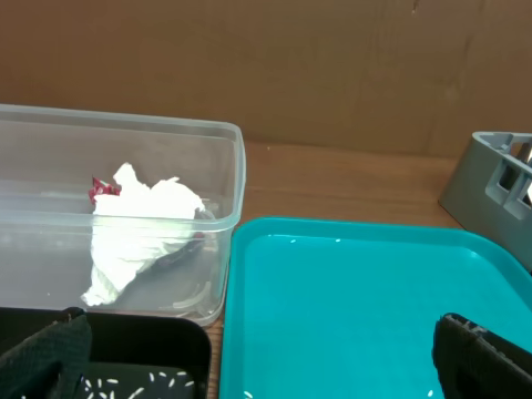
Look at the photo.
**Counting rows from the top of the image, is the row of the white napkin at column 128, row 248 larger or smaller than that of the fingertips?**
The row number is smaller for the white napkin at column 128, row 248.

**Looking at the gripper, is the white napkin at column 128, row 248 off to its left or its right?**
left

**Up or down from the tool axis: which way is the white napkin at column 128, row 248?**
Shift down.

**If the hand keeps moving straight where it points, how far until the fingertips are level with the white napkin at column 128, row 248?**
About 17.4 centimeters along the axis.

